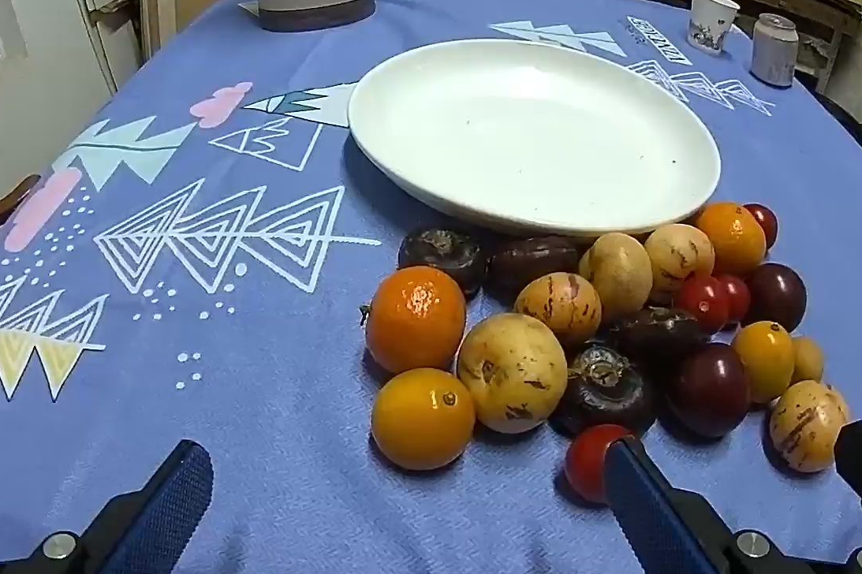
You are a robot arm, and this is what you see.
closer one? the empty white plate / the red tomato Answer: red tomato
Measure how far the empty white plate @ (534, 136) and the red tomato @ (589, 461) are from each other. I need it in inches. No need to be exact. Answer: 10
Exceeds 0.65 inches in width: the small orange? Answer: yes
